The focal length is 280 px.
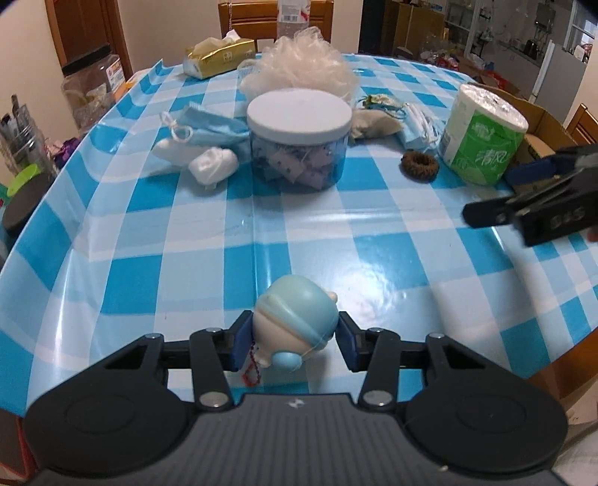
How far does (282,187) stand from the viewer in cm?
26.5

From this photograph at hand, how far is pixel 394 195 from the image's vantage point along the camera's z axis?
27.1cm

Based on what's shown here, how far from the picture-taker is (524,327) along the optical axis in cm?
18.5

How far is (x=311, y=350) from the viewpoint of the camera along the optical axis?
0.129 metres

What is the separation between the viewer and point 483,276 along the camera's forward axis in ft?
0.713

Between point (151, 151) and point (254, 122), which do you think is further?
point (151, 151)

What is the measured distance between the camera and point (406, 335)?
18.9 centimetres

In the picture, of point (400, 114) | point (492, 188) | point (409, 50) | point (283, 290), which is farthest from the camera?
point (409, 50)

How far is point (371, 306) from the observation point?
0.202 m

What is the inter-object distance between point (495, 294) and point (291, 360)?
202mm

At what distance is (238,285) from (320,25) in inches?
38.10

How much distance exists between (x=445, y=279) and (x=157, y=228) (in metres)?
0.265

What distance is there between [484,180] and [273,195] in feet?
0.859

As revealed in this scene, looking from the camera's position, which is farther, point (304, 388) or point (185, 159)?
point (185, 159)

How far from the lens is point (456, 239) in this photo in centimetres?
24.1

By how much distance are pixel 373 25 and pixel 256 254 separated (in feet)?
14.094

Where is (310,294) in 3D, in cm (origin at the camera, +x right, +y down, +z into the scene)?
(0.7, 2.1, 13.2)

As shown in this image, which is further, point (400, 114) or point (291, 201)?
point (400, 114)

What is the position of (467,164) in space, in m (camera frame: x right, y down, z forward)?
(0.208, -0.105, 0.279)

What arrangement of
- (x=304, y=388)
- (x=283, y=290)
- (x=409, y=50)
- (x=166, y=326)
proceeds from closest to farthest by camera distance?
(x=283, y=290) < (x=304, y=388) < (x=166, y=326) < (x=409, y=50)

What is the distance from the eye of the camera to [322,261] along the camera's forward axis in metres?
0.224

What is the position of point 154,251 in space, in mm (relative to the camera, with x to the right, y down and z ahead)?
(-126, 0, 225)
